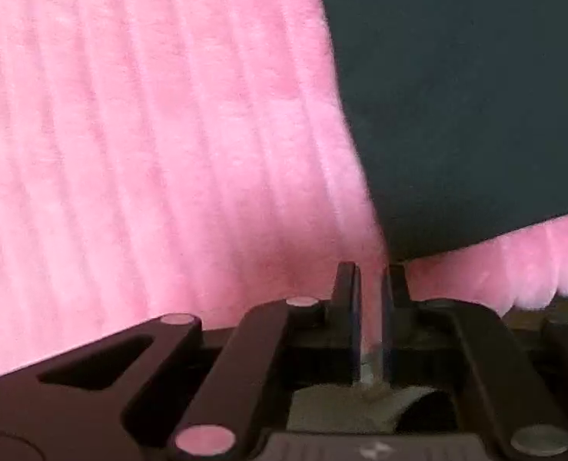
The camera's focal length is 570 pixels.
Find the pink ribbed plush blanket. Give the pixel, then the depth in centimeters.
Answer:
[39, 71], 19.4 centimeters
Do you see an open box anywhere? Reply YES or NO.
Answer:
NO.
